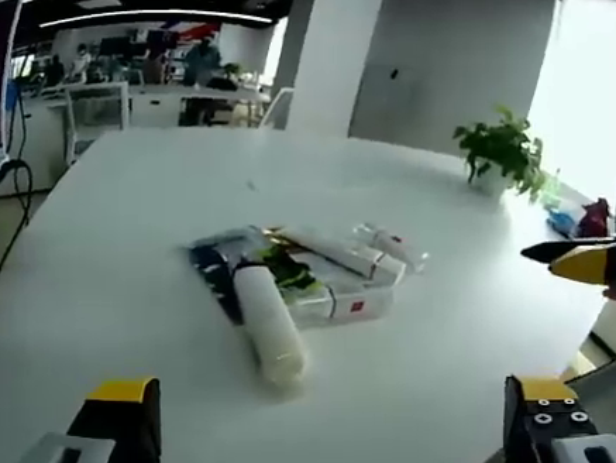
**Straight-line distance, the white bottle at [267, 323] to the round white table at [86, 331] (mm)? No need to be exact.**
193 mm

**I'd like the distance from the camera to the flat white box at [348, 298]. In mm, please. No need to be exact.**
315 mm

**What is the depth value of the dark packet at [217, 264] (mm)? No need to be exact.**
361 mm

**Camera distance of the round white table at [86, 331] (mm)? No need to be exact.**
229 mm

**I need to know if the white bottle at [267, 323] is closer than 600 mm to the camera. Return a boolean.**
true

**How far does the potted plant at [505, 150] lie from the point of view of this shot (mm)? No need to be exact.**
855 mm

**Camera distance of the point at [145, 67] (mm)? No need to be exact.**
3361 mm

